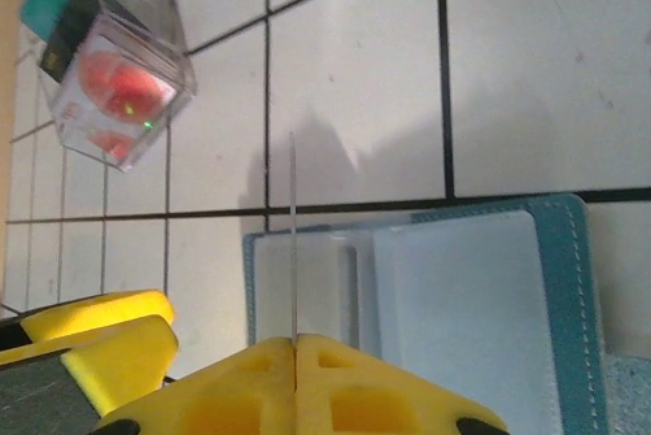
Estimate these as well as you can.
gap fingertips the holder near (464, 301) = 9.0 centimeters
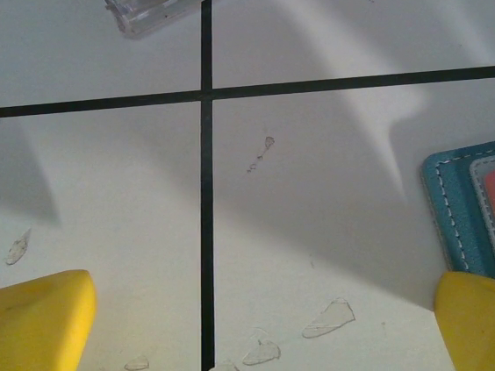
gap fingertips the holder near (459, 213) = 5.8 centimeters
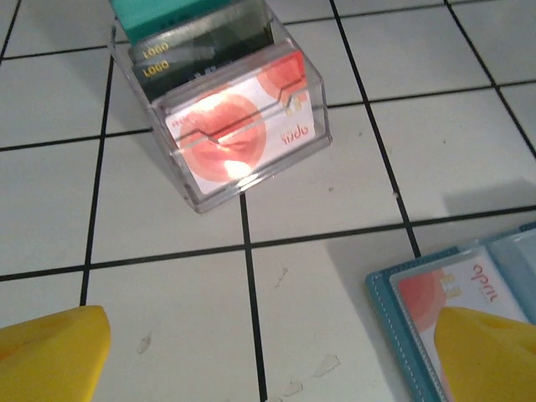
gap fingertips the black card near (201, 46) = 17.2 centimeters
